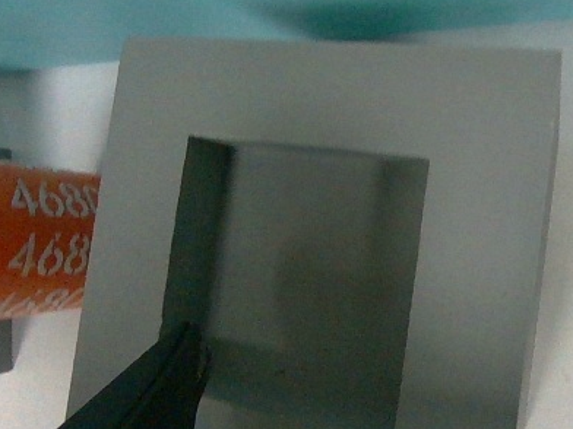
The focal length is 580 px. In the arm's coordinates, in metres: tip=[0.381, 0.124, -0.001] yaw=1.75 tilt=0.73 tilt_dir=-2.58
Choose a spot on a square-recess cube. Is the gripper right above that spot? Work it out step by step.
Square-recess cube: pixel (483, 206)
Where the gripper would land: (416, 325)
Error right in the image ≈ 0.012 m
Error up in the image ≈ 0.021 m
Image right, in the arm's axes = (cos(yaw), sin(yaw)) = (cos(1.75), sin(1.75)) = (-0.178, 0.984)
Image up, in the arm's axes = (-sin(yaw), cos(yaw)) = (-0.984, -0.178)
Move = error right × image right + error up × image up = 0.012 × (-0.178, 0.984) + 0.021 × (-0.984, -0.178) = (-0.023, 0.008) m
Target = tip + move = (0.381, 0.124) + (-0.023, 0.008) = (0.358, 0.132) m
Distance to move = √((-0.023)² + 0.008²) = 0.024 m
Lined up (within 0.02 m)? 0.024 ≥ 0.02, so no
